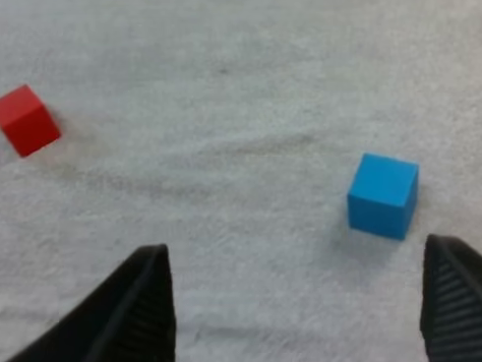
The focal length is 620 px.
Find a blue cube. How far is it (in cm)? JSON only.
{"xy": [381, 193], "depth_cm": 42.0}
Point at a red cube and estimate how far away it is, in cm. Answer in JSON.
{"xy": [22, 118], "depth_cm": 53.0}
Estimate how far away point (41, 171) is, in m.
0.533
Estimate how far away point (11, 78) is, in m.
0.627
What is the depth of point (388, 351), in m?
0.385
